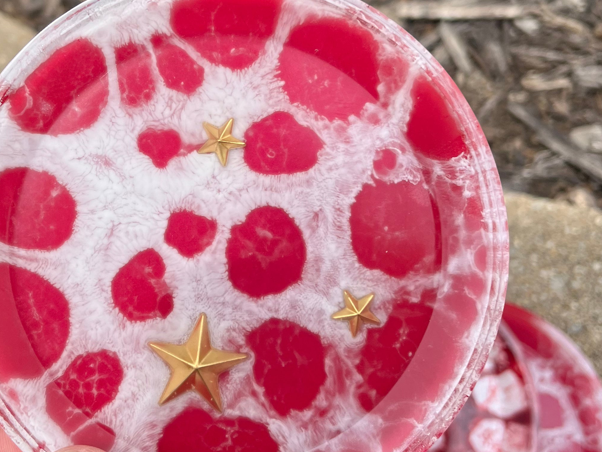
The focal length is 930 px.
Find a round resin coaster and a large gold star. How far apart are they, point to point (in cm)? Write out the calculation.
Round resin coaster: pixel (226, 248), depth ≈ 16.6 cm
Large gold star: pixel (195, 365), depth ≈ 15.6 cm
Difference across the image ≈ 1.9 cm
Depth difference = 16.6 - 15.6 = 1.0 cm
Total distance = √(difference across the image² + depth difference²) = √(1.9² + 1.0²) = 2.1 cm
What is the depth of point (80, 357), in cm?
16.4
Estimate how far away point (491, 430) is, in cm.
21.4
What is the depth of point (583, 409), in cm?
21.8
